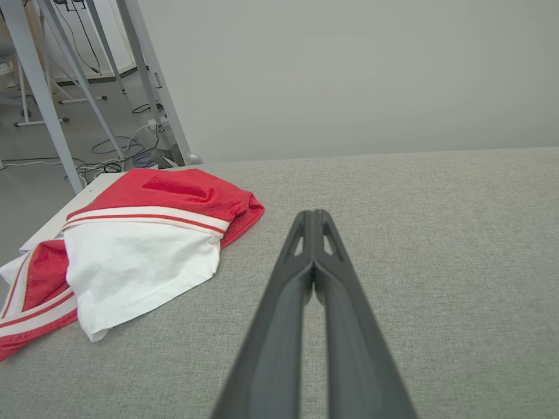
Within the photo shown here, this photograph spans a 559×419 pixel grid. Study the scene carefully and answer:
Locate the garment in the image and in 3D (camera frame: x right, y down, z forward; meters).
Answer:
(135, 249), at (-0.135, 0.038, 0.277)

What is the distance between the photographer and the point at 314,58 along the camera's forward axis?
57.0 centimetres

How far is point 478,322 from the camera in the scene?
213 millimetres

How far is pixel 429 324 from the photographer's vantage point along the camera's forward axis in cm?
21.9

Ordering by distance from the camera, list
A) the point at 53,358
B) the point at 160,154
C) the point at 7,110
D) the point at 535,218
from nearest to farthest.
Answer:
the point at 53,358 → the point at 535,218 → the point at 160,154 → the point at 7,110

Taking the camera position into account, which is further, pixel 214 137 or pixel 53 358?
pixel 214 137

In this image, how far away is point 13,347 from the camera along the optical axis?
254 mm

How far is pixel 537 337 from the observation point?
19.6 cm

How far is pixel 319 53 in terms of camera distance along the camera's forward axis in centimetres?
56.2

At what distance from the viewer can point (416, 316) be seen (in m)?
0.225

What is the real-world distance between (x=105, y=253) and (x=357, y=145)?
57.5 cm

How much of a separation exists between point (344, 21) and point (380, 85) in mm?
146

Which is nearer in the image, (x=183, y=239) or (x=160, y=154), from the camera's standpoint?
(x=183, y=239)

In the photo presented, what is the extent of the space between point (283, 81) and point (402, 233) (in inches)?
18.13

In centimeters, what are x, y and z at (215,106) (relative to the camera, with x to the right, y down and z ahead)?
(-15.4, -24.8, 68.6)

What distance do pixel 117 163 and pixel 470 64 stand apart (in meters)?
1.386

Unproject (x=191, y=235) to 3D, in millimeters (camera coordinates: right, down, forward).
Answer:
(-86, 26, 289)

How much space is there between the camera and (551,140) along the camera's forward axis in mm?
577
